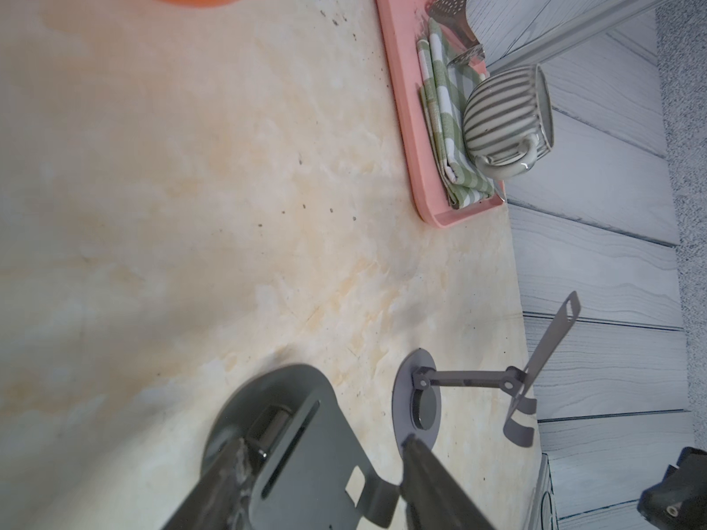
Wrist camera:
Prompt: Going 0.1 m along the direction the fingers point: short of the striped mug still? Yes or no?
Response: yes

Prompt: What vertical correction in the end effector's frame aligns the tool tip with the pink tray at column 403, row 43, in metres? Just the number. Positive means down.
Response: -0.146

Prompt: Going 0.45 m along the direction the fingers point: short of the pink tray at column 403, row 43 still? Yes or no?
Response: no

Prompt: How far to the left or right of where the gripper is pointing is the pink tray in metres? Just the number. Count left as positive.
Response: -0.076

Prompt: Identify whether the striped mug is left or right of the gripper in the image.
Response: right

